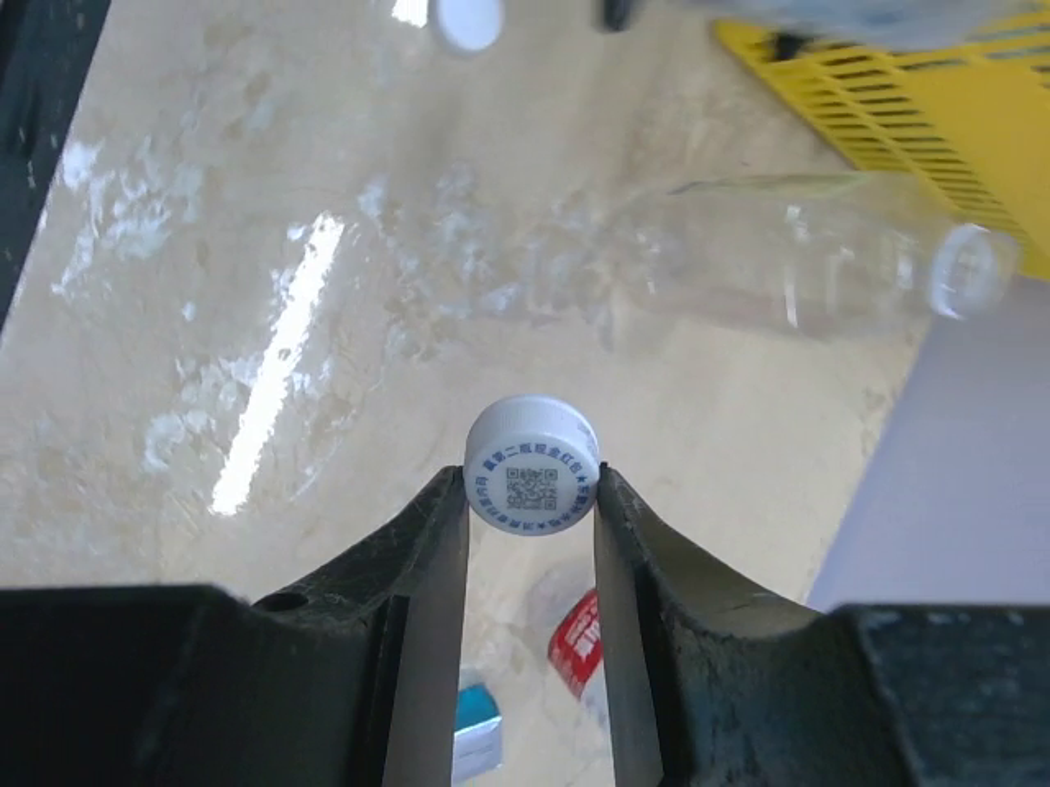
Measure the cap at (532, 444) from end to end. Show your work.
Physical size ≈ 3.1 cm
Endpoints: (532, 395), (532, 535)
Size in pixels = 535 − 395 = 140 px
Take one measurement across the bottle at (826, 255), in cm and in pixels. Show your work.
Physical size ≈ 24.1 cm
Endpoints: (603, 266), (1017, 246)
Size in pixels = √((1017 − 603)² + (266 − 246)²) = 414 px
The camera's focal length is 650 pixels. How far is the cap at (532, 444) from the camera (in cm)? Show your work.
Depth = focal length × physical size ÷ size in pixels = 650 × 3.1 ÷ 140 = 14.4 cm
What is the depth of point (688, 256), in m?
0.395
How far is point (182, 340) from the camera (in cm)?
34.3
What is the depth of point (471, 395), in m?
0.432
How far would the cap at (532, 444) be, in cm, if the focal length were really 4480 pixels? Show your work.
Depth = focal length × physical size ÷ size in pixels = 4480 × 3.1 ÷ 140 = 99.2 cm
